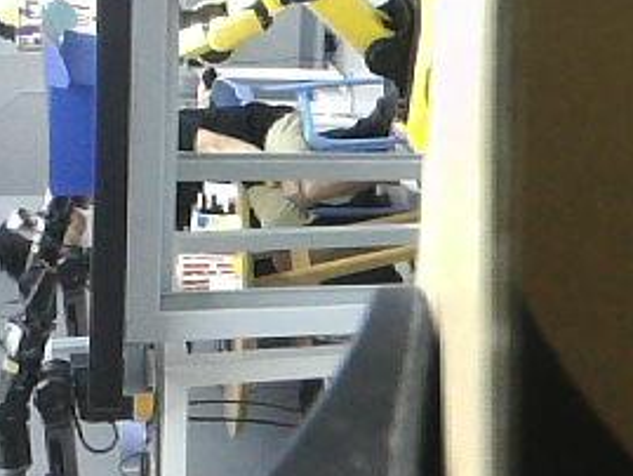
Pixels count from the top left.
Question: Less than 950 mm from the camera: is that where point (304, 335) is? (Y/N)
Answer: N

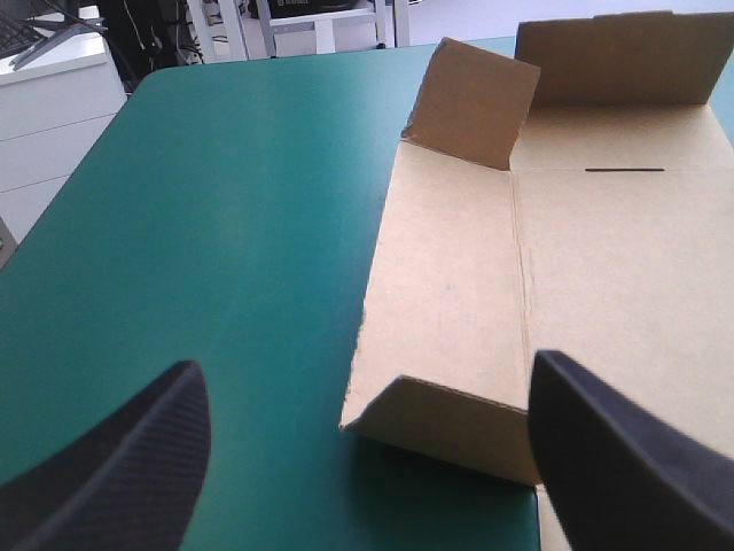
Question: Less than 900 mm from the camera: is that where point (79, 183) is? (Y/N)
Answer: Y

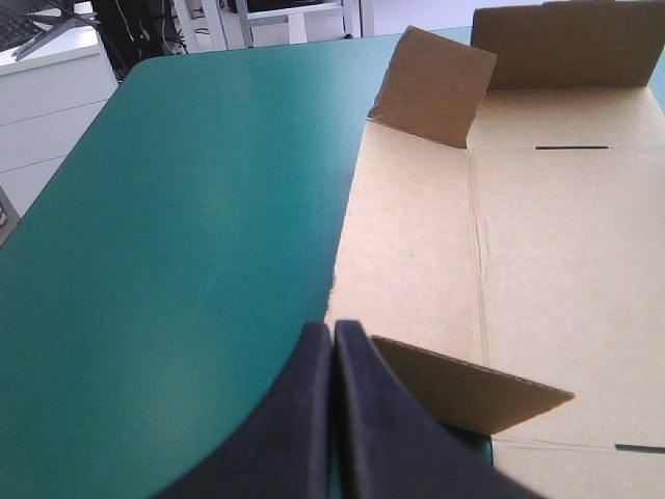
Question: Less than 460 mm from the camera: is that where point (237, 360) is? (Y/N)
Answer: Y

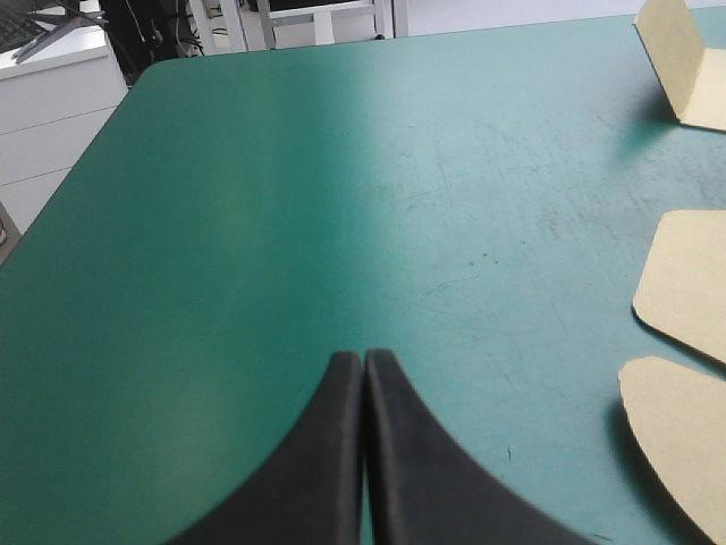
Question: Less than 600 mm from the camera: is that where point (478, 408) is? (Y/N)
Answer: Y

